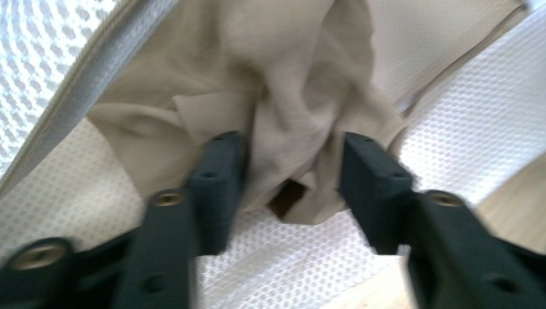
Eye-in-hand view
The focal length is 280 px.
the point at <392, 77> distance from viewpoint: 21.0cm
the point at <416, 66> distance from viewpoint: 21.5cm
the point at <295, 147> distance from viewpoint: 9.3cm
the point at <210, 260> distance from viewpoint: 14.2cm
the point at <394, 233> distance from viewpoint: 7.6cm
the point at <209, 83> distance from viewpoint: 10.3cm
